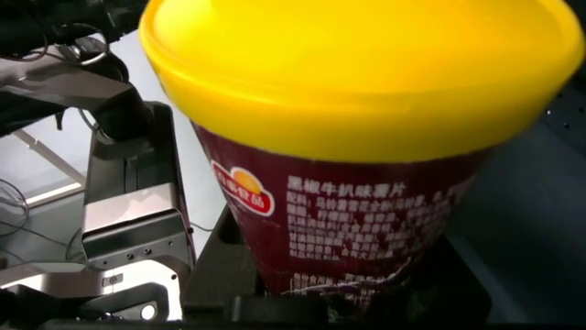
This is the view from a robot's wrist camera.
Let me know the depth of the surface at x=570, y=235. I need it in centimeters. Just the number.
26.7
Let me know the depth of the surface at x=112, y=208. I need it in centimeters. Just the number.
45.0
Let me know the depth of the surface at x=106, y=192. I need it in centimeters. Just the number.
46.9
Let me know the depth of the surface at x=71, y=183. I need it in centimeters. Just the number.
158.3
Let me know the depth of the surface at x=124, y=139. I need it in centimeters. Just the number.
52.1
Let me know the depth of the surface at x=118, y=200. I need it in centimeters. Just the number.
45.8
